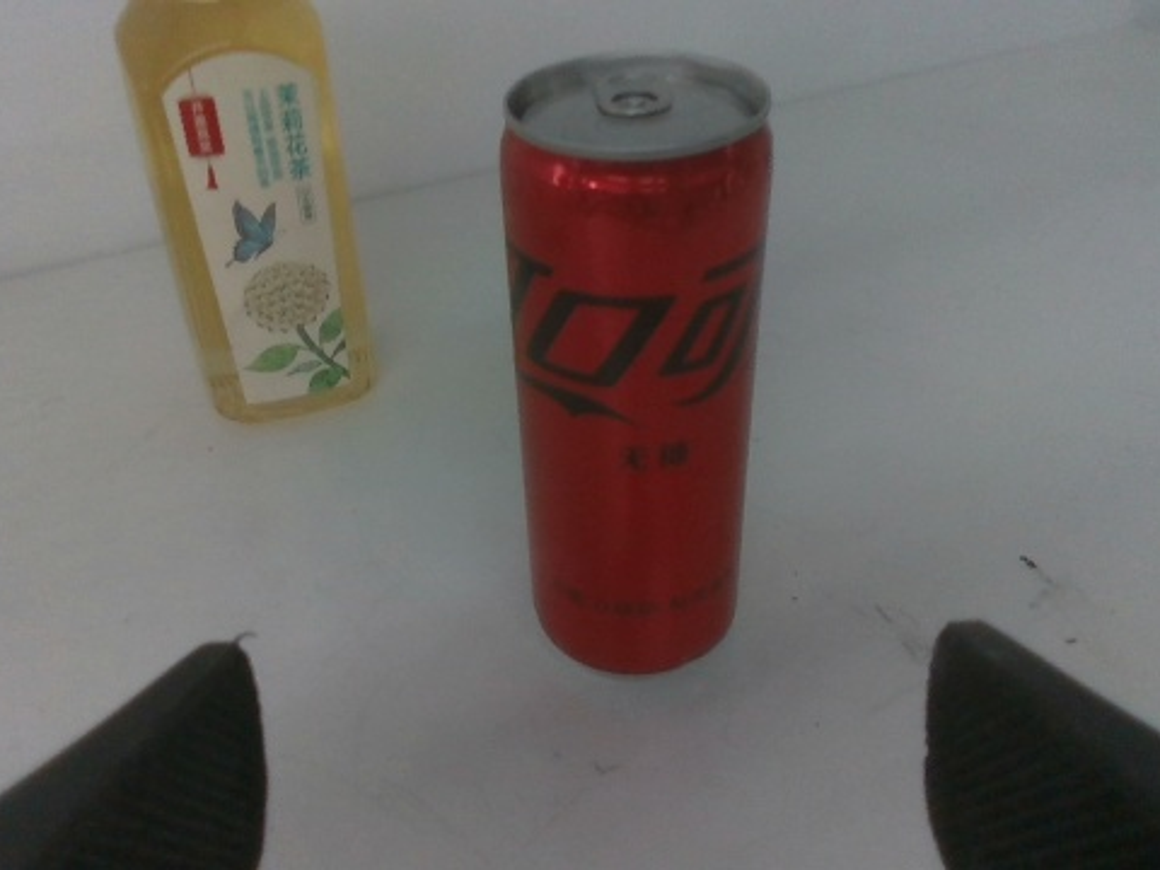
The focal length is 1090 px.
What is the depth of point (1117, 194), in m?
0.522
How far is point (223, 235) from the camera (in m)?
0.349
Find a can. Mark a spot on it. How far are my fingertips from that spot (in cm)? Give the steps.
Where the fingertips would meet: pixel (591, 720), depth ≈ 11.9 cm
Can: pixel (641, 363), depth ≈ 22.9 cm
Forward = object depth − fingertip depth = 22.9 − 11.9 = 11.0 cm
Right of the fingertips ≈ 1.4 cm
Down from the fingertips ≈ -4.6 cm
Total distance = √(forward² + right² + down²) = √(11.0² + 1.4² + (-4.6)²) = 12.0 cm
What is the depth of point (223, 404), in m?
0.386
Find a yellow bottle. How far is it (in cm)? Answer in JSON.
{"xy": [252, 218], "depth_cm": 34.8}
